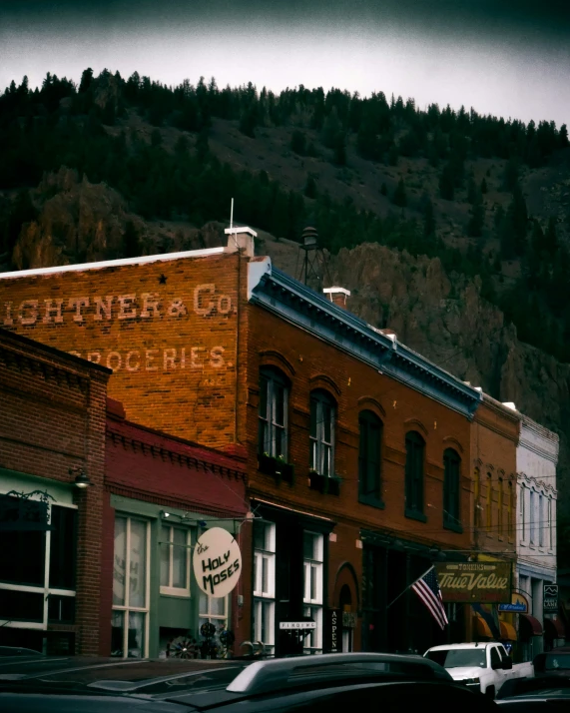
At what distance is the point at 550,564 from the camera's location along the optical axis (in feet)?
167

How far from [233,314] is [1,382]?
866 cm

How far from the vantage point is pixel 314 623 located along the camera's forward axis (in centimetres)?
2799

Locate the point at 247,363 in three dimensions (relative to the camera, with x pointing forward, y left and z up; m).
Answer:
(28.36, 0.83, -0.16)

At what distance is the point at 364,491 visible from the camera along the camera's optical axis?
34.8 metres

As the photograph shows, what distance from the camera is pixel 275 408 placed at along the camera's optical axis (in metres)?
30.1

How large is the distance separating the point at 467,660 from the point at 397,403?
409 inches

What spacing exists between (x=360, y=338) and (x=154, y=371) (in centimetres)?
709

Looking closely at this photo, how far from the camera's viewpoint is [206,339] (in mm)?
28843

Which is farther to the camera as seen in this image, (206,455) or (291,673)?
(206,455)

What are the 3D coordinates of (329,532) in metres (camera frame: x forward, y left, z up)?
(32.10, -1.11, -4.35)

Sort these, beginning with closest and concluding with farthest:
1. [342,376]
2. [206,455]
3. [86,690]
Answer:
[86,690] → [206,455] → [342,376]

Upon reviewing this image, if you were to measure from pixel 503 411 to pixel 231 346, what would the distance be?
1917 centimetres

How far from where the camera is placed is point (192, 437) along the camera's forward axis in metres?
28.7

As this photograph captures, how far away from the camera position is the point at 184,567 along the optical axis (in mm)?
25954

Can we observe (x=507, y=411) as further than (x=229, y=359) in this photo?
Yes

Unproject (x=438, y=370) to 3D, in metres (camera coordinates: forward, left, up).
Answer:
(38.97, -4.61, -0.43)

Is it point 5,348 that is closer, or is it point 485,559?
point 5,348

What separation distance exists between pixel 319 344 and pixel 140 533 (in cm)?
919

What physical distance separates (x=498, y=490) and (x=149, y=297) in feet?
63.7

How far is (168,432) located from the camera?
29.1 meters

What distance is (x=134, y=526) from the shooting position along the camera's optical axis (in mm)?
24453

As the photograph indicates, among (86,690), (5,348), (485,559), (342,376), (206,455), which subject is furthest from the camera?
(485,559)
